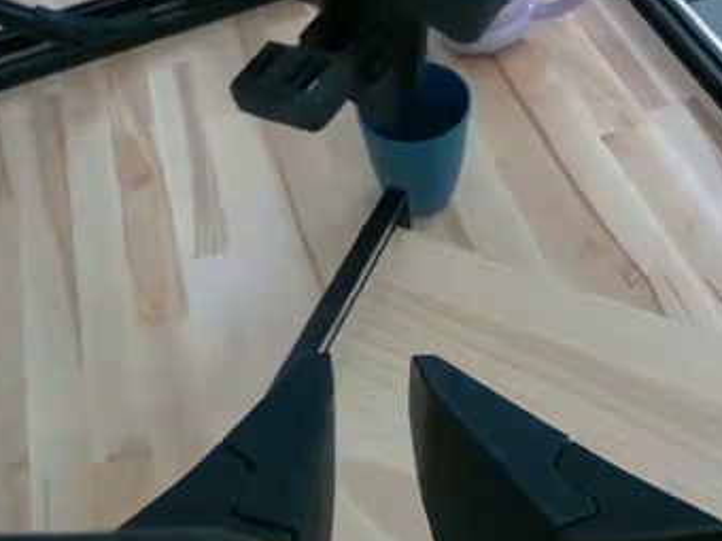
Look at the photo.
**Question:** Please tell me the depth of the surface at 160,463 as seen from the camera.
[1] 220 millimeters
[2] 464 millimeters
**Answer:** 2

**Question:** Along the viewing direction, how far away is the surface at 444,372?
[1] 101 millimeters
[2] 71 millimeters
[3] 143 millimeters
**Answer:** 1

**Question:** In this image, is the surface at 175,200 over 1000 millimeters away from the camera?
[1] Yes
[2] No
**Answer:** 2

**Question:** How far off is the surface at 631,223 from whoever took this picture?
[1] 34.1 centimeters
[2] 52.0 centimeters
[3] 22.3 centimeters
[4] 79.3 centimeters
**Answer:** 2

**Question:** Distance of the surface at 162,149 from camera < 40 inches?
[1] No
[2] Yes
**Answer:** 2

